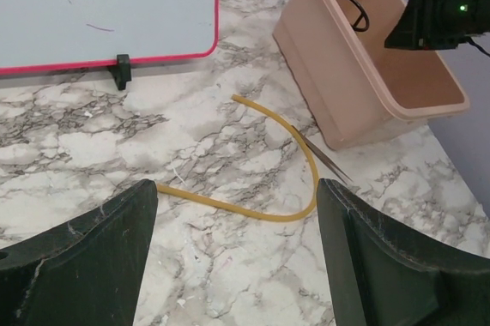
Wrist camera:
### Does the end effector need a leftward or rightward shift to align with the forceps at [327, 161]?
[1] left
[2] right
[2] right

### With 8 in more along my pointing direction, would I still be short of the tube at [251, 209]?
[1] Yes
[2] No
[2] No

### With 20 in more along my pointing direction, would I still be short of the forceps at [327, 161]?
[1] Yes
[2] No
[2] No

